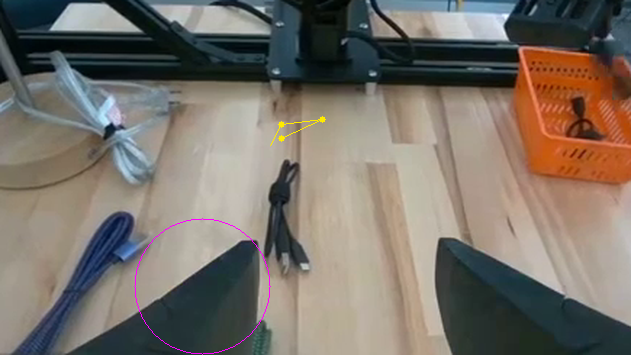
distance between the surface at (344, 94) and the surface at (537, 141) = 206 millimeters
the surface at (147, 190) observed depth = 424 millimeters
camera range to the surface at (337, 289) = 362 millimeters
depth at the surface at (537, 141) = 446 millimeters
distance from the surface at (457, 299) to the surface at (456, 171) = 381 millimeters
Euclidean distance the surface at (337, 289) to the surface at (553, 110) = 334 millimeters
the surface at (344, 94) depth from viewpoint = 536 millimeters
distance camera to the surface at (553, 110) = 524 millimeters
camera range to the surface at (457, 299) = 94 millimeters
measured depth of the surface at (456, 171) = 458 millimeters
